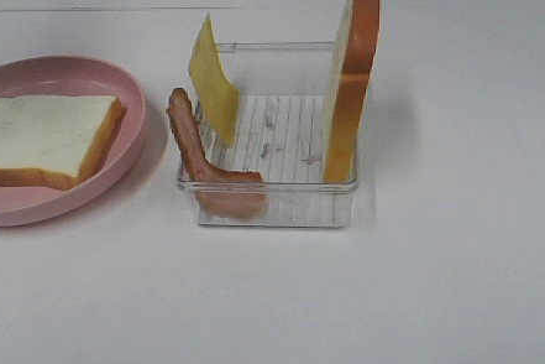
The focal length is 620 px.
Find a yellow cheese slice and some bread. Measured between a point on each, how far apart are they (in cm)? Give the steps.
Yellow cheese slice: pixel (218, 94), depth ~ 53.1 cm
Bread: pixel (25, 139), depth ~ 52.1 cm
Difference across the image ~ 16.5 cm
Depth difference = 53.1 - 52.1 = 1.0 cm
Straight-line distance = sqrt(difference across the image**2 + depth difference**2) = sqrt(16.5**2 + 1.0**2) = 16.5 cm
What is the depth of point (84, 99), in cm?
55.3
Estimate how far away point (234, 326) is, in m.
0.42
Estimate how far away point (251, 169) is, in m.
0.52
